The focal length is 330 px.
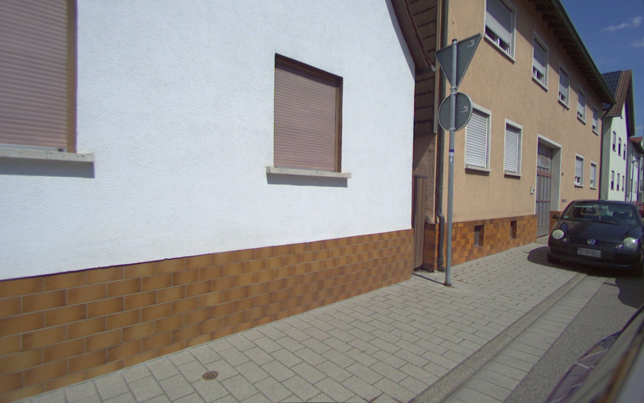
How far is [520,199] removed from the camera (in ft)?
31.4

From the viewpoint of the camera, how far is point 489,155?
26.3 feet

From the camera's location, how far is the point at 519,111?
30.5 ft

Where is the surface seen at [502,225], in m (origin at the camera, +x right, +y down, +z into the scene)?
(4.72, 0.69, 8.47)

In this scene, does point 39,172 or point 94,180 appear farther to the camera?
point 94,180

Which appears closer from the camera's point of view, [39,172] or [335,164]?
[39,172]

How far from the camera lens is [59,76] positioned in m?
2.39

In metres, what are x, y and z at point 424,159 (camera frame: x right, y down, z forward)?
(2.06, -0.72, 6.41)

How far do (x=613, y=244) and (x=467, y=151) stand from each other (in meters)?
3.18

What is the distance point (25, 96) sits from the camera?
7.46 feet

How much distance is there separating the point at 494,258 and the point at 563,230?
4.98 ft

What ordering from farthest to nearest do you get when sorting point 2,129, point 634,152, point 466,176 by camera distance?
point 634,152 > point 466,176 > point 2,129

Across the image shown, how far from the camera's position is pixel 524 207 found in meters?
9.90

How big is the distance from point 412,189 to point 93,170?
4501 mm

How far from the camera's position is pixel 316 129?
4138mm

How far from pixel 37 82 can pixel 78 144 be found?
0.46 m

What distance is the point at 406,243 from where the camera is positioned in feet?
17.9

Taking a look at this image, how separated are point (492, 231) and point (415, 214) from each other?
3.19m

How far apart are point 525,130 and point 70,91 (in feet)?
35.3

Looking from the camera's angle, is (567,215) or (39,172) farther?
(567,215)

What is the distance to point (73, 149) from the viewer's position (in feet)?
8.05

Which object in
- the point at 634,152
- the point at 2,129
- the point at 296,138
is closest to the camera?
the point at 2,129

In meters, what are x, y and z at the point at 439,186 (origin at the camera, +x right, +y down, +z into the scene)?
(2.26, -0.19, 6.16)
